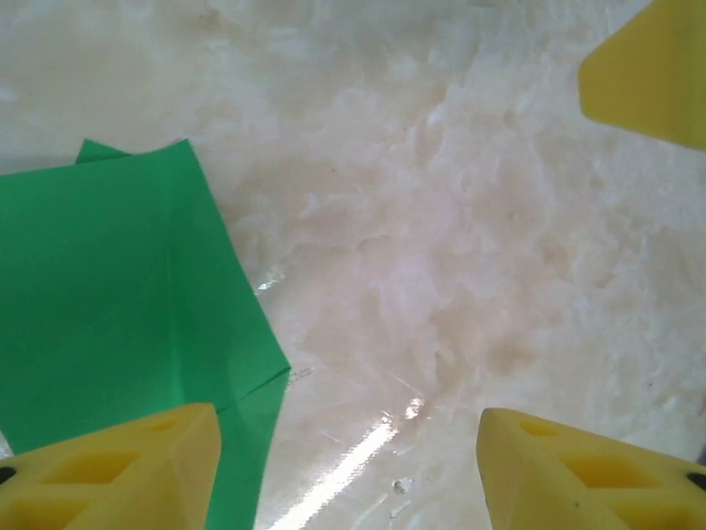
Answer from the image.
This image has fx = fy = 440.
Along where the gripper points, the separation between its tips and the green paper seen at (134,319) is 0.06 meters.
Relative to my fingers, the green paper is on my left.
